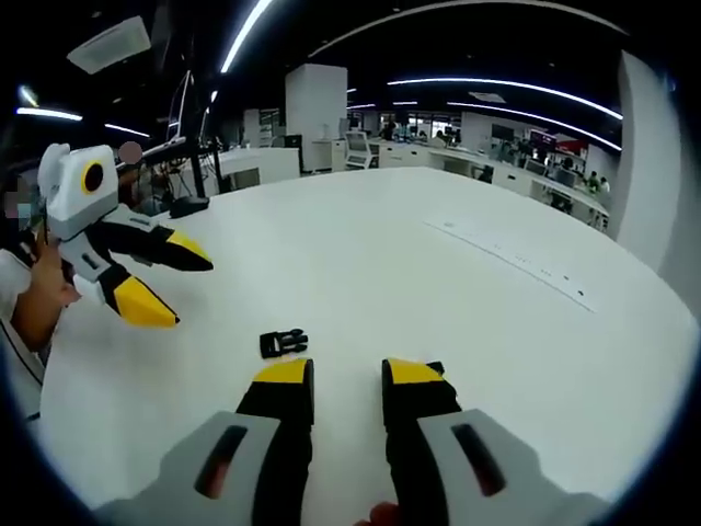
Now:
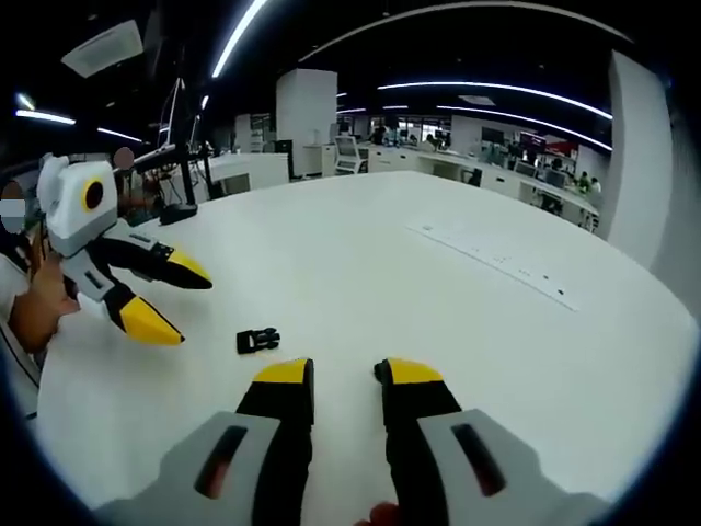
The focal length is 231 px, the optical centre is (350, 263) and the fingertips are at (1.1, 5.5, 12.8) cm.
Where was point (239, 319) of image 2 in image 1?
[246, 312]
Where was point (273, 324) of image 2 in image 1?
[297, 325]
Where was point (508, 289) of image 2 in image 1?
[531, 289]
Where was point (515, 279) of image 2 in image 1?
[537, 279]
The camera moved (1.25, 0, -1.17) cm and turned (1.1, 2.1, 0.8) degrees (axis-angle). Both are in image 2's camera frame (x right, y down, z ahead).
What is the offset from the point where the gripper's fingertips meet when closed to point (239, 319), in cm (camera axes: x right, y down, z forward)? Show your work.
Same point in image 1: (246, 312)
Lens distortion: small
Without the rotation = (246, 312) rotated by (-1.1, -2.1, -0.8) degrees = (236, 319)
Disparity in x = 236 - 239 = -3 px, too small to triangulate
Depth ~ 17.4 cm
Right of the camera ~ -9.3 cm
Down from the camera ~ 4.7 cm
Offset = (right, down, depth) - fingertips = (-9.3, 4.7, 17.4) - (1.1, 5.5, 12.8) = (-10.4, -0.8, 4.6) cm
Would closing now pinch that exact spot? no
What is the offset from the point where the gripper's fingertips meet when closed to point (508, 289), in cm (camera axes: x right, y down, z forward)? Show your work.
Same point in image 1: (531, 289)
Lens distortion: too large to triangulate
Depth ~ 20.7 cm
Right of the camera ~ 17.3 cm
Down from the camera ~ 2.9 cm
Offset = (right, down, depth) - fingertips = (17.3, 2.9, 20.7) - (1.1, 5.5, 12.8) = (16.2, -2.6, 7.9) cm
Would closing now pinch that exact spot? no
